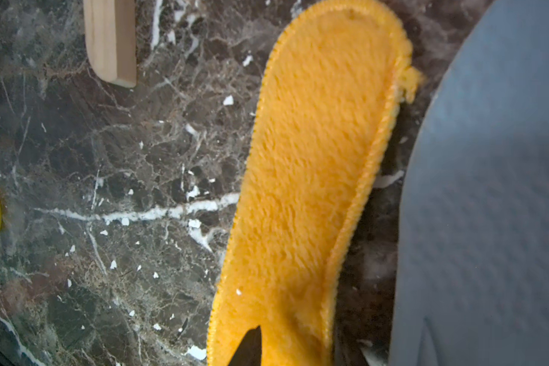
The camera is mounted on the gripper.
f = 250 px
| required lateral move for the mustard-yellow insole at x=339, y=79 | Right. |
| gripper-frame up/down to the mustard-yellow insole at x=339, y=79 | 8.2 centimeters up. |
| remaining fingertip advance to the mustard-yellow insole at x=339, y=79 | 4.0 centimeters. |
